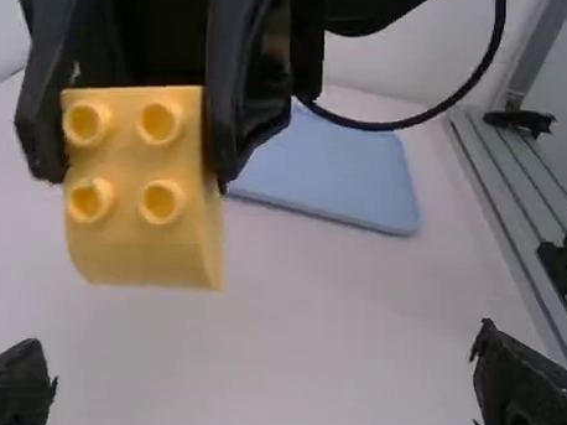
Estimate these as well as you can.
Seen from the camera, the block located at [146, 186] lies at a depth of 0.095 m.
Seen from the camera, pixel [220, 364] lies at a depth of 0.365 m.
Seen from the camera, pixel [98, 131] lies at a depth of 0.097 m.
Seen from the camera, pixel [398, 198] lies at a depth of 0.607 m.
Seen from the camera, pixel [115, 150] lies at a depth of 0.099 m.
